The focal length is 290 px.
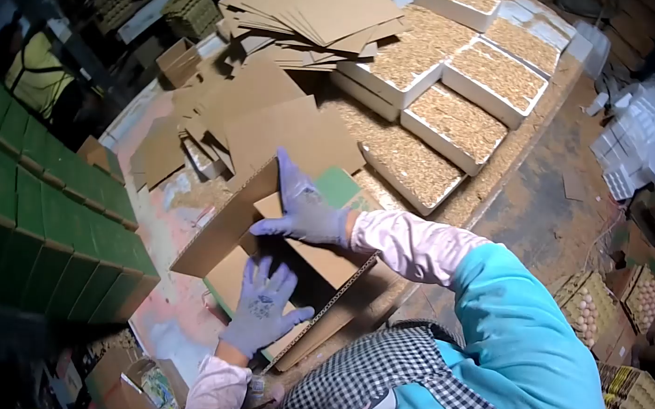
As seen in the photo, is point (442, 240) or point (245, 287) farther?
point (245, 287)

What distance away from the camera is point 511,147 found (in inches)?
35.70

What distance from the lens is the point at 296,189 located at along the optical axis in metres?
0.418

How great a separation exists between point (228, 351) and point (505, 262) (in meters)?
0.384

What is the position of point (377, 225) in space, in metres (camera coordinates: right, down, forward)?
(0.064, 0.027, 0.366)

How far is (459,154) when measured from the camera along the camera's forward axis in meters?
0.641

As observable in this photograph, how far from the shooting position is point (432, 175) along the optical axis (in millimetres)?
651

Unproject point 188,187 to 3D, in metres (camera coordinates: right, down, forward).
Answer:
(-0.442, -0.053, 0.830)

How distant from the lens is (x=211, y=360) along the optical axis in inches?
13.27

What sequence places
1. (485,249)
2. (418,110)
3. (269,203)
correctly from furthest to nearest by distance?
(418,110) → (269,203) → (485,249)

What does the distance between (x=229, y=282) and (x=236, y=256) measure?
48 mm

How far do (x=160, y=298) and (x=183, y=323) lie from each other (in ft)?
0.376

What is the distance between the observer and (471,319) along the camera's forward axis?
259 mm

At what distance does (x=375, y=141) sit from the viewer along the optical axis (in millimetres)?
699

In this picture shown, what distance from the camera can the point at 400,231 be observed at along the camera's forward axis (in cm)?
35.4

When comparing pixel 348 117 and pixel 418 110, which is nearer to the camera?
pixel 418 110

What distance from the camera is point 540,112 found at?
919mm

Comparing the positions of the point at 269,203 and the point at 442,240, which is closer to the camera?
the point at 442,240

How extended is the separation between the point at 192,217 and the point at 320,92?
1.694ft

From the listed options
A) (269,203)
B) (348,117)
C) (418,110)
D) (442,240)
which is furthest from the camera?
(348,117)

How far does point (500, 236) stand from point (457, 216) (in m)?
0.704

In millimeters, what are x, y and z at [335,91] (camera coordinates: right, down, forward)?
(16, -314, 762)

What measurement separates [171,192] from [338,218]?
2.254 feet
